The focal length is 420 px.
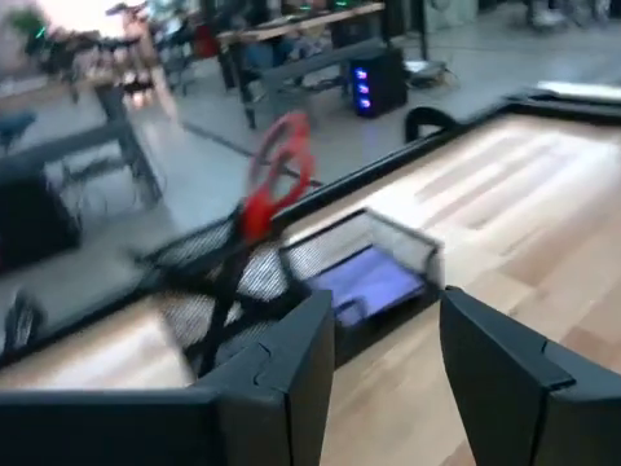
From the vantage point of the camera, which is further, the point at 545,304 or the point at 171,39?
the point at 171,39

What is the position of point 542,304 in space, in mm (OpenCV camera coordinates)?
(185, 57, 315)

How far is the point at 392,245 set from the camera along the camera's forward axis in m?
0.371

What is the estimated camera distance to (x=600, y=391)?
0.053m

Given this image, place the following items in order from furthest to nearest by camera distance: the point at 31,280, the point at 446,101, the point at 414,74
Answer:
the point at 414,74 > the point at 446,101 > the point at 31,280

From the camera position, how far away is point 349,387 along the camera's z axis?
0.971 feet

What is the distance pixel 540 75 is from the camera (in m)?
3.490

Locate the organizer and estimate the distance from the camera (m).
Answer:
(327,277), 0.367 m

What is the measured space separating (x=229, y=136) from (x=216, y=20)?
94.8 centimetres

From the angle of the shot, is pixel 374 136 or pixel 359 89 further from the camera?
pixel 359 89

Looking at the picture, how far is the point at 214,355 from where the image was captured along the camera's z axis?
32.1 cm

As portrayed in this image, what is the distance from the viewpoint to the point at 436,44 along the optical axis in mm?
4958

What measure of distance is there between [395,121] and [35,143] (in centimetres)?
240.3

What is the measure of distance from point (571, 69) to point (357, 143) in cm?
214.3

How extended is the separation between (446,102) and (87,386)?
11.513 ft

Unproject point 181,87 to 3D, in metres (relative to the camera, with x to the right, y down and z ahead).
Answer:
(-1.593, -1.824, 5.440)

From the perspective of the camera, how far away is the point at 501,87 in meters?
3.452

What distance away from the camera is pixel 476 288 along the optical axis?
349 millimetres
